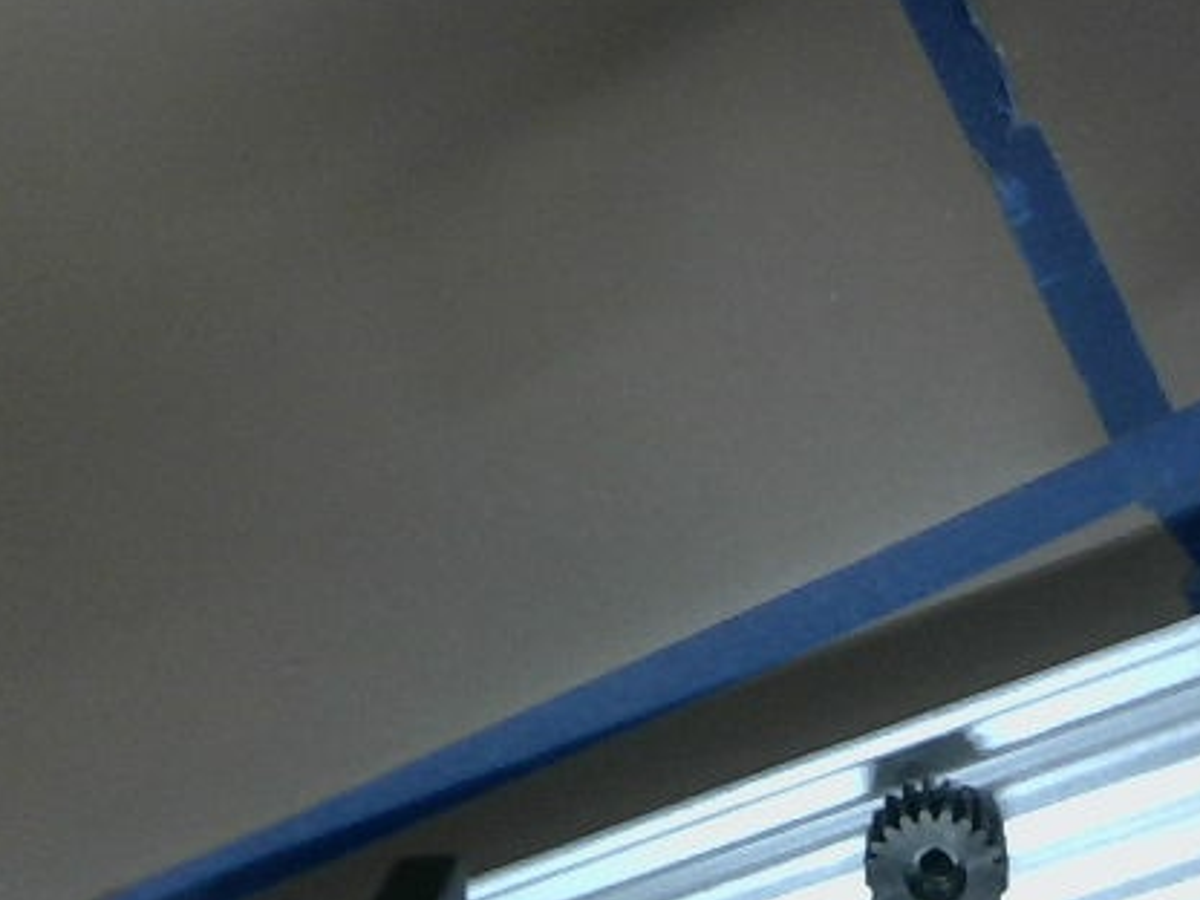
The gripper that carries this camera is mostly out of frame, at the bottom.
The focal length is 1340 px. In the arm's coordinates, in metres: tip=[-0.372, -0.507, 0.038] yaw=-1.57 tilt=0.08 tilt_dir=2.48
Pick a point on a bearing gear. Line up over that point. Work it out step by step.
Bearing gear: at (938, 866)
Spot straight below the gripper: (860, 704)
Offset right in the image ≈ 0.011 m
Offset up in the image ≈ -0.022 m
Image right, in the arm's axes = (cos(yaw), sin(yaw)) = (cos(-1.57), sin(-1.57)) = (0.001, -1.000)
Image up, in the arm's axes = (-sin(yaw), cos(yaw)) = (1.000, 0.001)
Move = offset right × image right + offset up × image up = 0.011 × (0.001, -1.000) + (-0.022) × (1.000, 0.001) = (-0.022, -0.011) m
Target = tip + move = (-0.372, -0.507) + (-0.022, -0.011) = (-0.394, -0.518) m
Distance to move = √((-0.022)² + (-0.011)²) = 0.025 m
Already lined up (within 0.02 m)? 0.025 ≥ 0.02, so no
